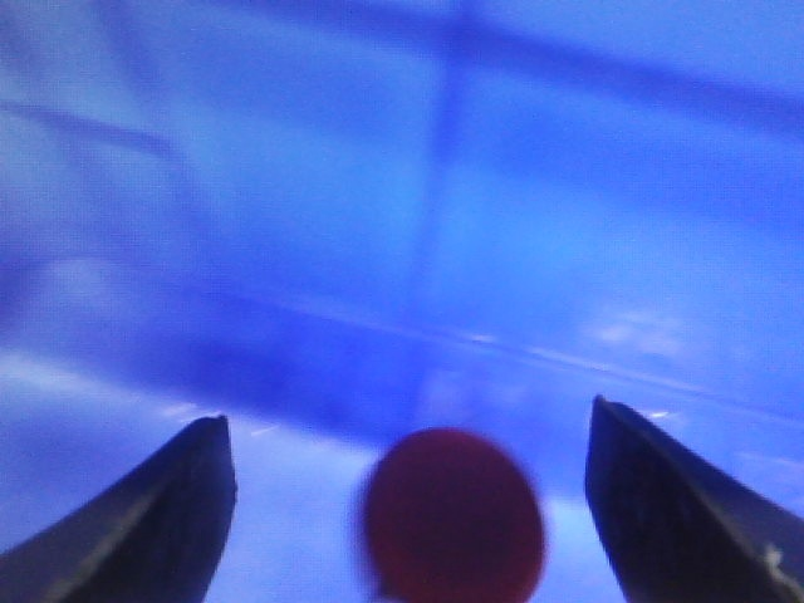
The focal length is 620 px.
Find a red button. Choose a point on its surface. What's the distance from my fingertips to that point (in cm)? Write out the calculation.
Where the fingertips would meet: at (414, 456), depth ≈ 11.7 cm
Red button: at (455, 515), depth ≈ 12.2 cm
Forward = object depth - fingertip depth = 12.2 - 11.7 = 0.5 cm
Right of the fingertips ≈ 0.8 cm
Down from the fingertips ≈ 1.3 cm
Distance = √(forward² + right² + down²) = √(0.5² + 0.8² + 1.3²) = 1.6 cm
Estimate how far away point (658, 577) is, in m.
0.090
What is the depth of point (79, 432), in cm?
19.8
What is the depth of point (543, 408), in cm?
21.2
